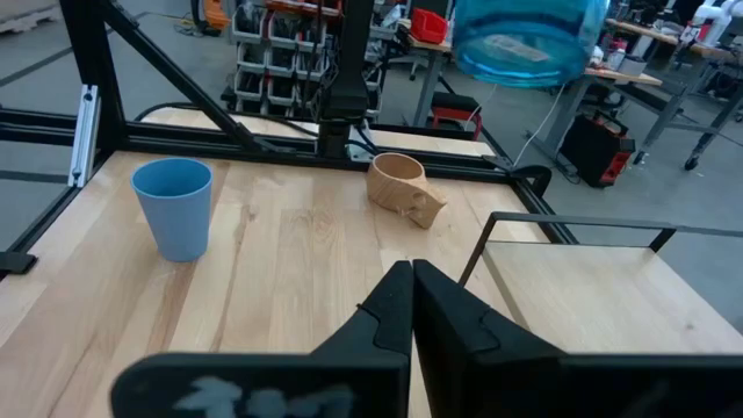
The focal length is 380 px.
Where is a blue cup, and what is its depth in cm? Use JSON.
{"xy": [171, 181], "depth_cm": 44.4}
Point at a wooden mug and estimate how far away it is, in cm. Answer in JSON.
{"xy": [401, 191], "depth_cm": 58.1}
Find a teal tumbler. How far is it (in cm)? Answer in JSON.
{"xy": [525, 40], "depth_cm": 17.1}
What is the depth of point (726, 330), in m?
0.310
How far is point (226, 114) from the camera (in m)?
0.613
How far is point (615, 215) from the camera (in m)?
2.523
